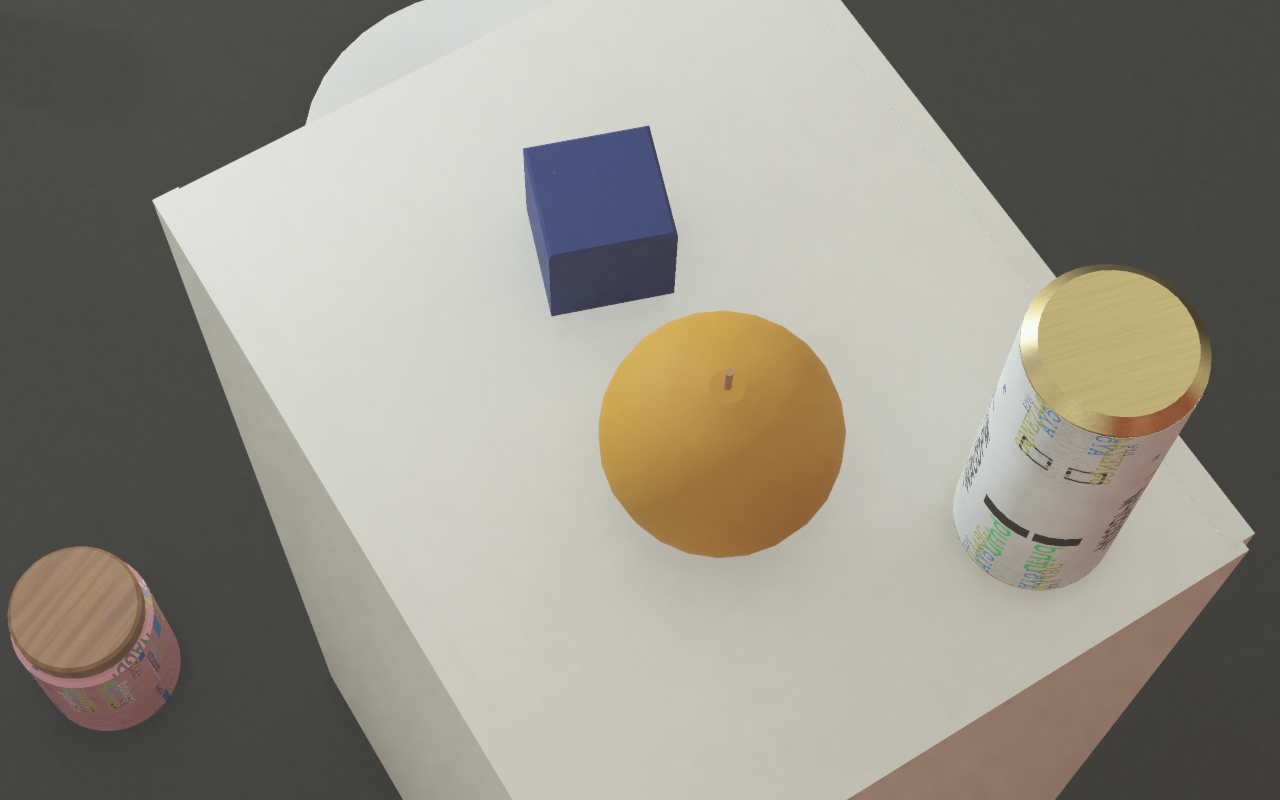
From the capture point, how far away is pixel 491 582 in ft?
2.33

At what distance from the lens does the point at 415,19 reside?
4.767ft

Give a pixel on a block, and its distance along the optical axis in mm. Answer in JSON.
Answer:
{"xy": [600, 220], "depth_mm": 718}

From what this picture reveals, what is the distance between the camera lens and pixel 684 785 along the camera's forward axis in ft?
2.25

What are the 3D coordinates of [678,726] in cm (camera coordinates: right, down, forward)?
(1.2, 10.3, 69.2)

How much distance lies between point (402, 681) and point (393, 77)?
0.69 meters

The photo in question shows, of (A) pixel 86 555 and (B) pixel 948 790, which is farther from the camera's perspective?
(A) pixel 86 555

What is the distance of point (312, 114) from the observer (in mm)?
1420

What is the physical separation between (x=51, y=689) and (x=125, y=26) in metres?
0.49

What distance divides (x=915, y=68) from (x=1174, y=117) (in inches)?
6.85

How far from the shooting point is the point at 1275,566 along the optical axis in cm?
131.9

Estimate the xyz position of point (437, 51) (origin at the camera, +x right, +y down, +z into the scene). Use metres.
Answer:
(-0.134, -0.231, 1.449)

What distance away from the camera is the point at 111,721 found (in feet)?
4.08

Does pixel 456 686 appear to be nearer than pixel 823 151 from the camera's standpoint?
Yes

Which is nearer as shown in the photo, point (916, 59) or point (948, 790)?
point (948, 790)

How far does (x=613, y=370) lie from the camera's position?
2.438 feet

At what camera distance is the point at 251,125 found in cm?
143.4

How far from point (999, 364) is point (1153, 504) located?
0.07 meters

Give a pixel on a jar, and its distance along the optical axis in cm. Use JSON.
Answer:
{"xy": [94, 638], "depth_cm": 117.2}
